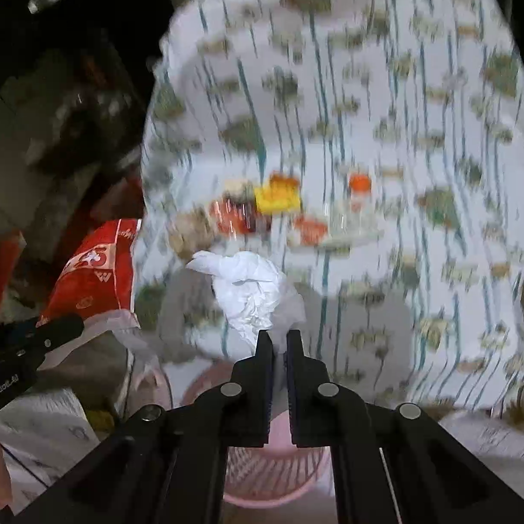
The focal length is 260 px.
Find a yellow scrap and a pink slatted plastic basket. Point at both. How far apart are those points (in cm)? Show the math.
Yellow scrap: pixel (278, 197), depth ~ 34.3 cm
Pink slatted plastic basket: pixel (275, 474), depth ~ 38.4 cm
Difference across the image ~ 47.8 cm
Depth difference = 38.4 - 34.3 = 4.1 cm
Distance = sqrt(difference across the image**2 + depth difference**2) = sqrt(47.8**2 + 4.1**2) = 48.0 cm
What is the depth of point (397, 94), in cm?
29.0
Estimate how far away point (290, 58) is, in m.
0.26
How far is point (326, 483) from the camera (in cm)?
30.1
